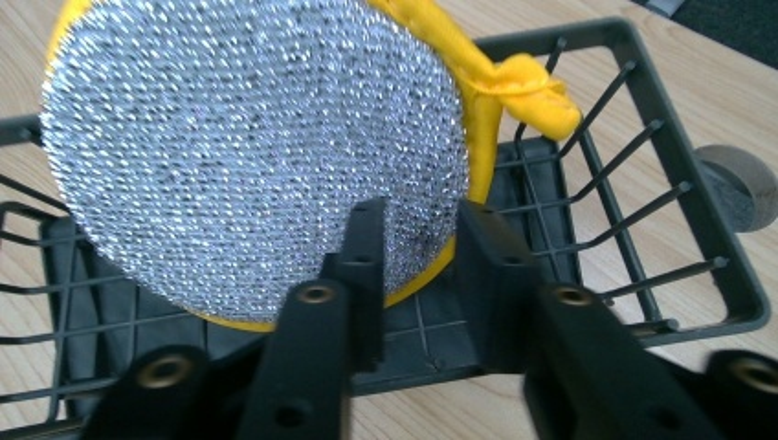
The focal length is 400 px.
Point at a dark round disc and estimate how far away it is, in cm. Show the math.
Location: (734, 187)
Endpoints: (723, 145), (766, 226)
Size in pixels = sqrt((766 - 723)^2 + (226 - 145)^2) = 92 px
Real size ≈ 4.8 cm
Depth = focal length * real size / size in pixels = 400 * 4.8 / 92 = 20.9 cm
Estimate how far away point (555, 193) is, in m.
0.170
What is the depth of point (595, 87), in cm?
23.4
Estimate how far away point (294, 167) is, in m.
0.105
